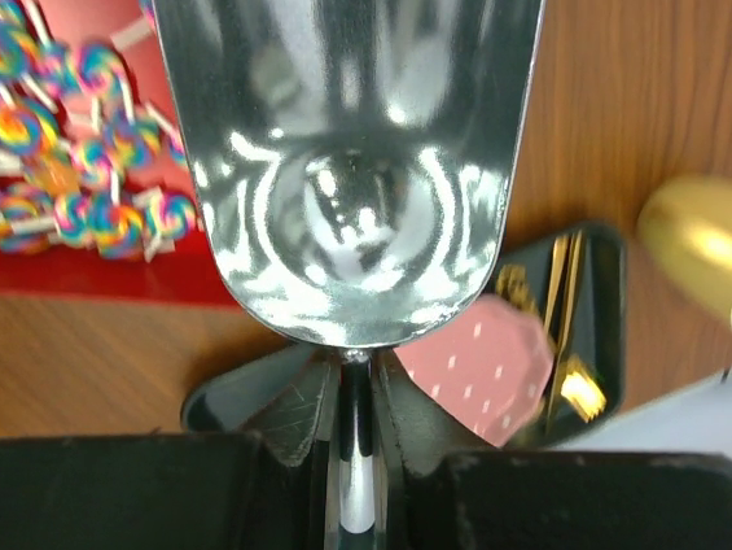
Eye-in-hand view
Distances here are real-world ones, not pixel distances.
What distance separates the spot at pixel (627, 162) from the spot at pixel (154, 200)?
=> approximately 31.3 cm
What depth does the camera see the spot at pixel (61, 353) at?
=> approximately 32.3 cm
What is the true 3D distance from the spot at pixel (537, 138) to the spot at pixel (61, 353)?
=> approximately 33.7 cm
How much is the distance from the spot at pixel (3, 152) to the spot at pixel (714, 39)?
=> approximately 41.6 cm
Estimate the camera's range to the spot at pixel (627, 162).
=> approximately 36.0 cm
I'd like the distance from the camera to the spot at pixel (3, 152).
=> approximately 24.4 cm
